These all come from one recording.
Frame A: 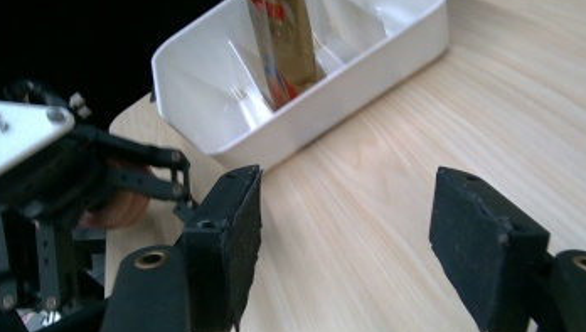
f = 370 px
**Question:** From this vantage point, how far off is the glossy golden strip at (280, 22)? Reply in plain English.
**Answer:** I'd say 10.2 inches.

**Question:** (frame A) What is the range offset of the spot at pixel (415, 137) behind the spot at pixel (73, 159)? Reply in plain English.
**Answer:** About 1.5 inches.

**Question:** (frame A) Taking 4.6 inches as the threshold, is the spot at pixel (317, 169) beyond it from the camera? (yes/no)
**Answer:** Yes

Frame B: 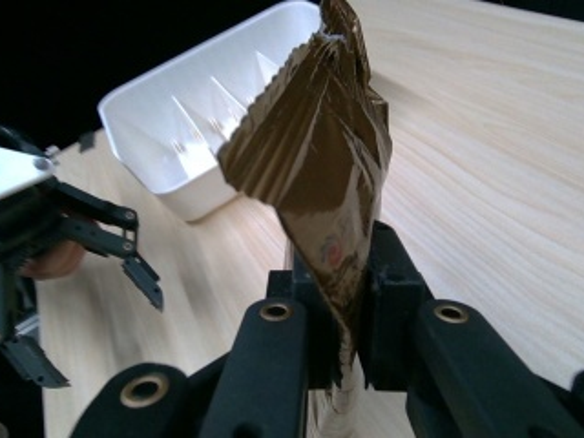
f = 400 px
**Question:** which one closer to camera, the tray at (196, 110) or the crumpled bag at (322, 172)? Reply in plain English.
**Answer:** Going with the crumpled bag.

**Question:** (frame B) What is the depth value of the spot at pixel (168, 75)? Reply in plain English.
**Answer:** It's 16.2 inches away.

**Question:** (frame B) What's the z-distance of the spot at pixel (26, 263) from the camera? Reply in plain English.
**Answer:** I'd estimate 11.2 inches.

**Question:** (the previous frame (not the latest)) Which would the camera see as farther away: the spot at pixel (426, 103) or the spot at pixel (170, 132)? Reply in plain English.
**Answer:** the spot at pixel (170, 132)

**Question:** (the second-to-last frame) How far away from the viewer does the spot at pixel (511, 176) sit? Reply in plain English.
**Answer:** Estimated at 8.4 inches.

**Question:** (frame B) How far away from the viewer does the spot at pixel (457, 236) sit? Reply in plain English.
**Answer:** I'd say 11.1 inches.

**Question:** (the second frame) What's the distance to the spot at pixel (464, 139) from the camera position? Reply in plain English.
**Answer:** Approximately 13.5 inches.

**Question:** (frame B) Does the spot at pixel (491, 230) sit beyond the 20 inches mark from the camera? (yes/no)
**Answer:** No

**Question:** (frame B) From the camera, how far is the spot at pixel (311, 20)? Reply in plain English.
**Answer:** Approximately 16.3 inches.

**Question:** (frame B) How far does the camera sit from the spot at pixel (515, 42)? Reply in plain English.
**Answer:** Its depth is about 16.3 inches.

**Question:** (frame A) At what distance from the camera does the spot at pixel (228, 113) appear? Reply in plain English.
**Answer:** About 15.2 inches from the camera.

